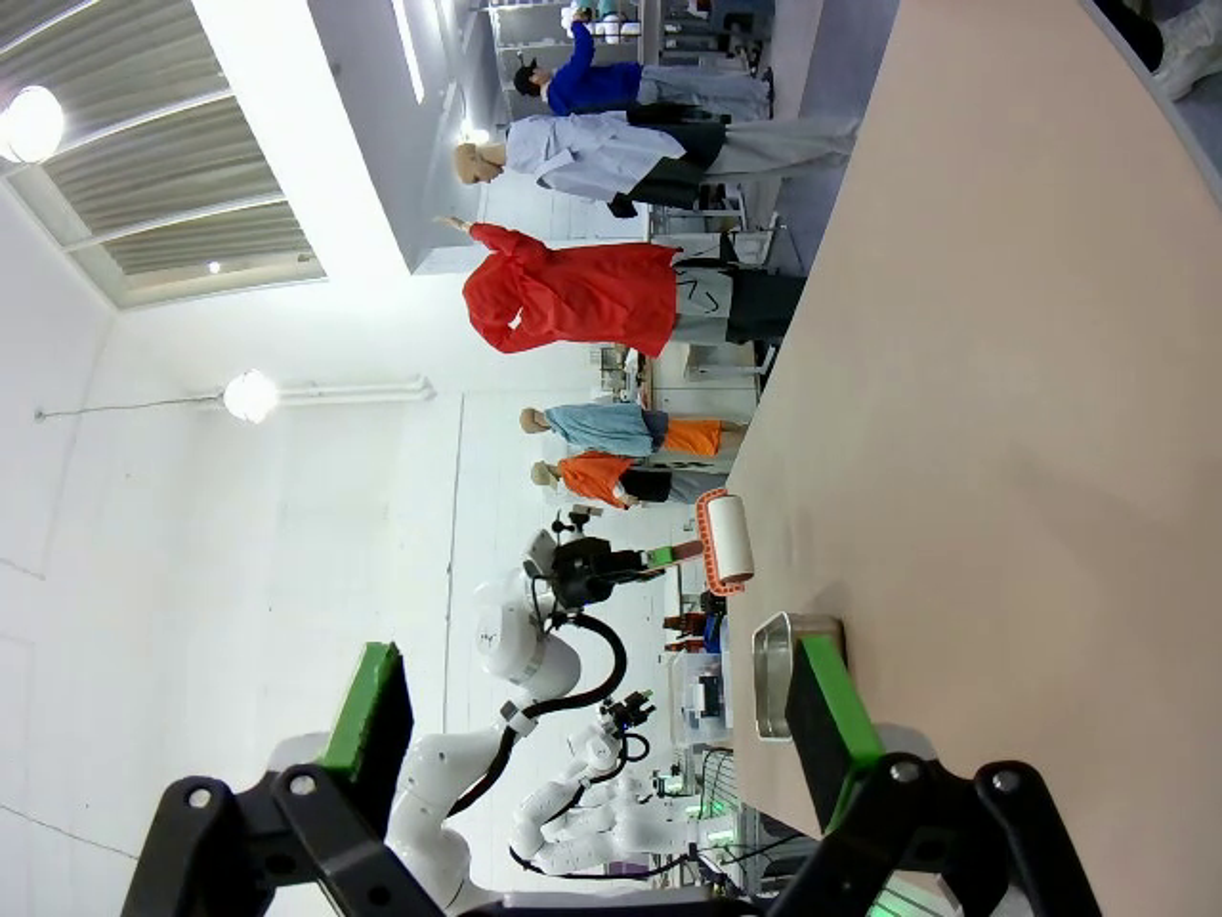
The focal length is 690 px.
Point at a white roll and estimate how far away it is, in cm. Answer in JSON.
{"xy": [728, 514], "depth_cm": 84.0}
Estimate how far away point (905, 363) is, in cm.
48.3
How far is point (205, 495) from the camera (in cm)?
468.8
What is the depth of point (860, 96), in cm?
263.3
